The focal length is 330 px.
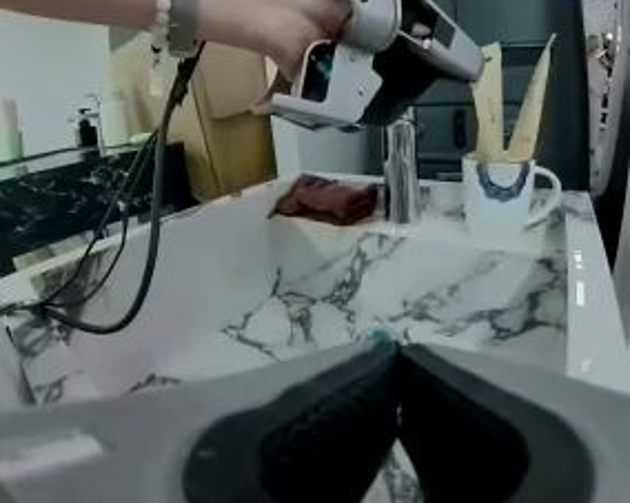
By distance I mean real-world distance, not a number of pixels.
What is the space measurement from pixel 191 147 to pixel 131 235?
0.55 m

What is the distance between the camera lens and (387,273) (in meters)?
0.43

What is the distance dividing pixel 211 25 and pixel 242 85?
28.90 inches

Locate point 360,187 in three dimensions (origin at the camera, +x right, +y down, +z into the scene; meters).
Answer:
(0.064, -0.092, 0.474)

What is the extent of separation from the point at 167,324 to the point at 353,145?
817mm

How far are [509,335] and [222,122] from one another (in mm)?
790

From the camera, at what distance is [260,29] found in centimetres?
16.7

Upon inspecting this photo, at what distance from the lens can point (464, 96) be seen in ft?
2.03

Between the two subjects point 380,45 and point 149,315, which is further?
point 149,315

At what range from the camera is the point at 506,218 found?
304 millimetres

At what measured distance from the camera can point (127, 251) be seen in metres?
0.39

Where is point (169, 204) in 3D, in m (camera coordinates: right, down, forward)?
(-0.383, -0.110, 0.871)

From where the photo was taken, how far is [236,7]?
0.16 meters

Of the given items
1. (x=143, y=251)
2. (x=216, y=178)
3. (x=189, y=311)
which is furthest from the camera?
(x=216, y=178)

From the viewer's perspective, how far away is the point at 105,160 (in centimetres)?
71.1

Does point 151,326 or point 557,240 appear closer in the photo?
point 557,240

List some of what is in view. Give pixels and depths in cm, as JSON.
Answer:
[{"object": "chrome faucet", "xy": [400, 169], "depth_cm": 39.2}, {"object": "cup", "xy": [513, 193], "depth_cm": 28.5}, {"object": "dark red cloth", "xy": [329, 204], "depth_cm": 46.0}]

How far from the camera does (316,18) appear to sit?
0.558 feet
